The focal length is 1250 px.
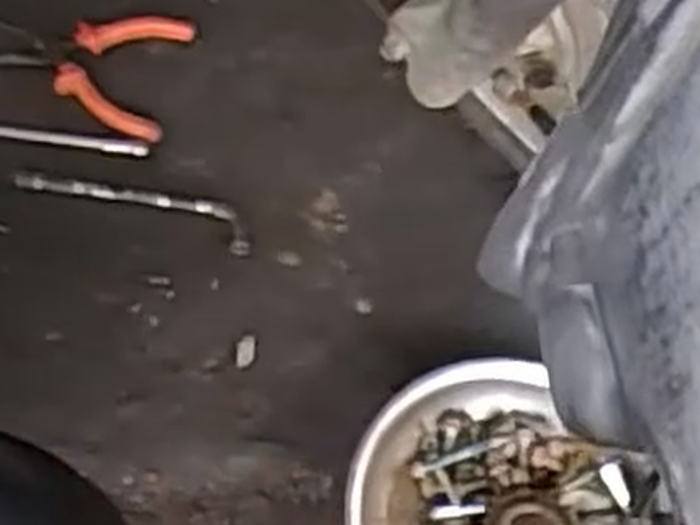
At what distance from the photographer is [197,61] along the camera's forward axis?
0.937 metres

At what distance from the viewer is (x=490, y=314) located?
84.6cm

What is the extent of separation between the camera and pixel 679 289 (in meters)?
0.258

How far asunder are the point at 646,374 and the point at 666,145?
51 mm

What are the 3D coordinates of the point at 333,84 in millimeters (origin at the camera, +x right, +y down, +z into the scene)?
(-13, -134, 951)

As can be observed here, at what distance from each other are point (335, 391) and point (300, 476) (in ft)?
0.198

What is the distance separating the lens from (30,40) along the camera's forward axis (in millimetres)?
921

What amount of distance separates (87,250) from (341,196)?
0.599ft

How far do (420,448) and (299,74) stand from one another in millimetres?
315

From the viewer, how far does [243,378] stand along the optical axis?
82.5 cm

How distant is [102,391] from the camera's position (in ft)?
2.673

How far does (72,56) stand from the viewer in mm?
915

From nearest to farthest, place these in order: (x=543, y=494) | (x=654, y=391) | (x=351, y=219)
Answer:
(x=654, y=391) → (x=543, y=494) → (x=351, y=219)

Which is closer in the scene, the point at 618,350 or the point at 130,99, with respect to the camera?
the point at 618,350

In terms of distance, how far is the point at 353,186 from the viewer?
89.4cm

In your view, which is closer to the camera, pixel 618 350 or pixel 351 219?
pixel 618 350

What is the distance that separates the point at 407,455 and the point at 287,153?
0.241 meters

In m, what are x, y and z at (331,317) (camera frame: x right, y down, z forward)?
(-0.012, 0.037, 0.853)

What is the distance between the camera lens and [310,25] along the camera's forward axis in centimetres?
98.2

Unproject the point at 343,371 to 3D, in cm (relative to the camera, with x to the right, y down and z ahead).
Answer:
(-0.4, 7.2, 83.1)

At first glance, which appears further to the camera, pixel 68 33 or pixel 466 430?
pixel 68 33

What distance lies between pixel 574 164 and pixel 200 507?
54.7 cm

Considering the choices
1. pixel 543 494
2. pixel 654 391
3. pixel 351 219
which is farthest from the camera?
pixel 351 219
